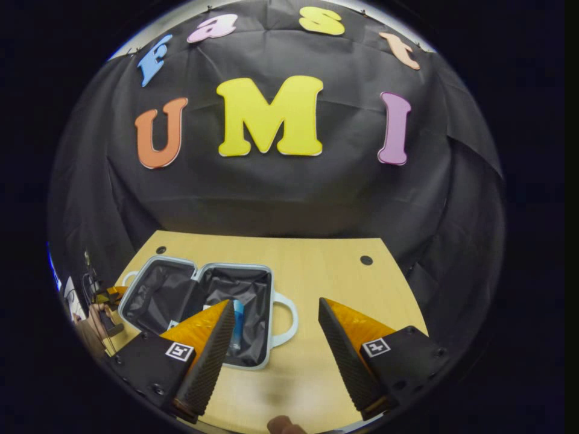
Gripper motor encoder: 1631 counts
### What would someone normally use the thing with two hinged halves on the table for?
It is normally used for packing and carrying belongings.

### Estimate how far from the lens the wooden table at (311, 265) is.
About 686 mm

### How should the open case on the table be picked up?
Close it first, then use the handle.

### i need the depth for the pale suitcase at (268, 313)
About 417 mm

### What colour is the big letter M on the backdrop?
The letter M is yellow.

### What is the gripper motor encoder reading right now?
1631 counts

